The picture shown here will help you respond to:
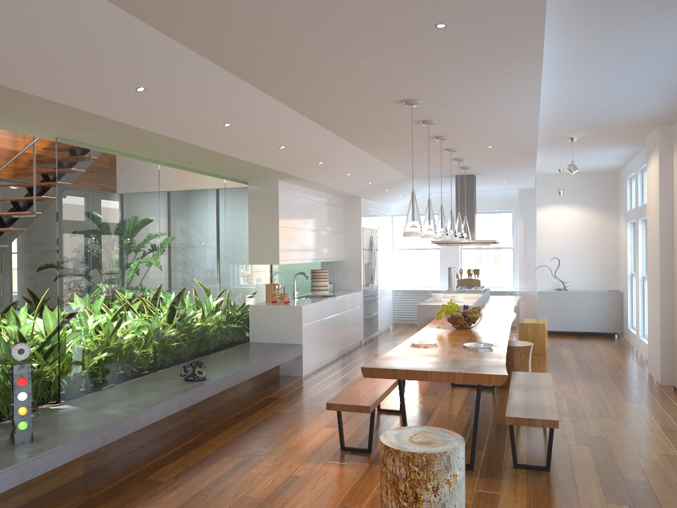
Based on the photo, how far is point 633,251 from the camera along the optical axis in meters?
8.94

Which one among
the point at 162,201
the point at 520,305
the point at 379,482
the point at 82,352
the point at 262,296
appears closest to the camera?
the point at 379,482

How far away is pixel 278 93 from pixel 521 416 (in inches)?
105

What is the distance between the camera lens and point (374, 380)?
4737 mm

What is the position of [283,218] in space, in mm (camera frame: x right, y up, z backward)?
(-645, 419, -6937)

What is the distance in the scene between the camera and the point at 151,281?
5.16 m

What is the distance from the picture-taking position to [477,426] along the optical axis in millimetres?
3798

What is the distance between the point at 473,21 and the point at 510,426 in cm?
253

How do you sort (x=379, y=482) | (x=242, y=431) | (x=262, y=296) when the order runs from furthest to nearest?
(x=262, y=296)
(x=242, y=431)
(x=379, y=482)

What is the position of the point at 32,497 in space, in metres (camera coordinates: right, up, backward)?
(-1.79, -1.42, -3.44)

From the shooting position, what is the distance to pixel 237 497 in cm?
344

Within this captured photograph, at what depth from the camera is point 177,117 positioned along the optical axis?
394cm

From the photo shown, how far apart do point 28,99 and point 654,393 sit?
589cm

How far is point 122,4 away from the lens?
2.57m

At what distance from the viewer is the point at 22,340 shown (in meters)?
4.42

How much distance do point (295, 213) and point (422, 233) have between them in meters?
3.28

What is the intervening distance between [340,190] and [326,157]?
195 centimetres

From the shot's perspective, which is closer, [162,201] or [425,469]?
[425,469]

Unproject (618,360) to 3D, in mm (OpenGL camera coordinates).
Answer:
(3592, -1361, -7521)

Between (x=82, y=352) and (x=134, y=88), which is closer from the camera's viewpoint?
(x=134, y=88)

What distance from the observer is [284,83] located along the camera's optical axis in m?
3.80

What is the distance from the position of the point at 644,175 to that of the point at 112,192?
22.4ft

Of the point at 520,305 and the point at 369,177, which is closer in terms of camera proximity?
the point at 369,177
